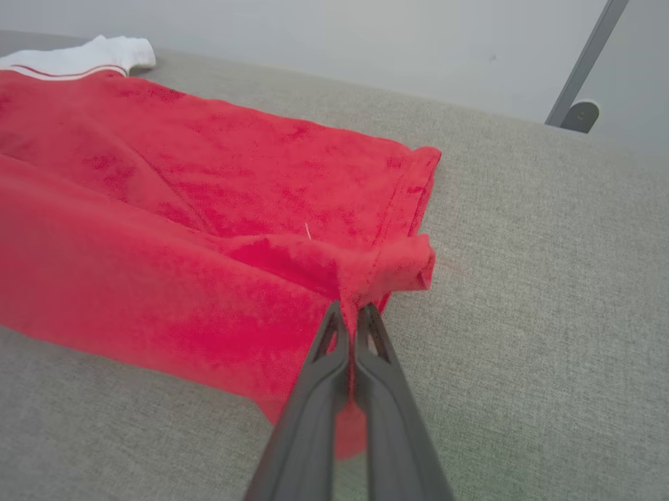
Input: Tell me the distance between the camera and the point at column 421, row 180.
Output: 222 millimetres
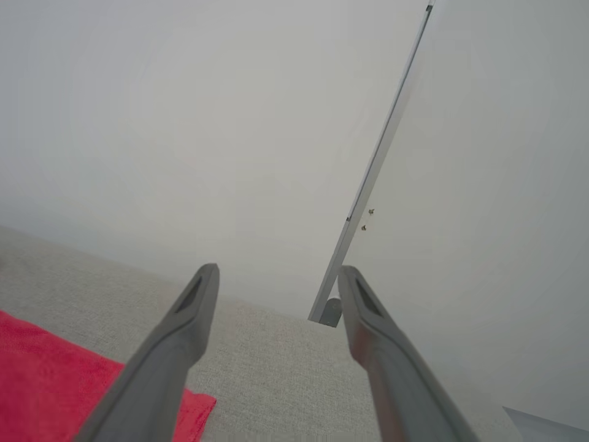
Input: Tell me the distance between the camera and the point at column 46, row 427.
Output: 195 millimetres
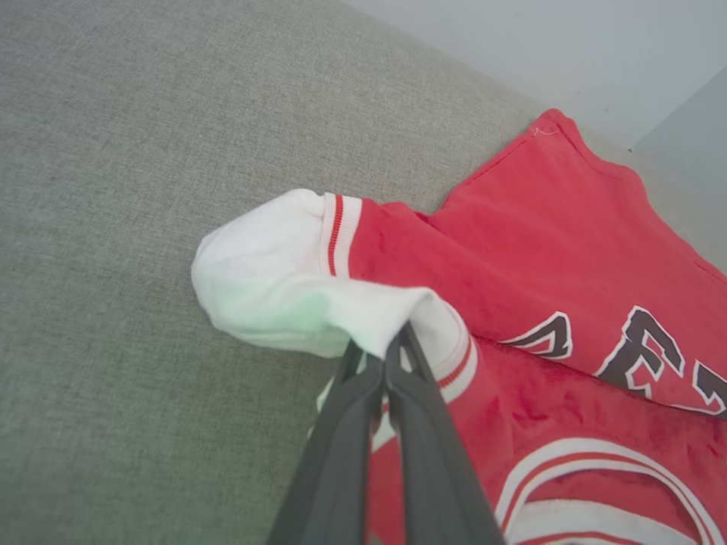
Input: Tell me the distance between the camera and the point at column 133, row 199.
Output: 161 millimetres
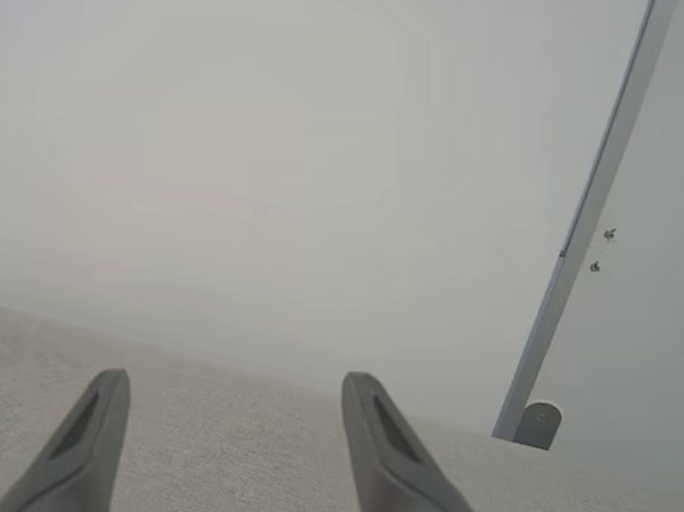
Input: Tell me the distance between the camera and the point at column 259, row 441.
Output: 370 millimetres
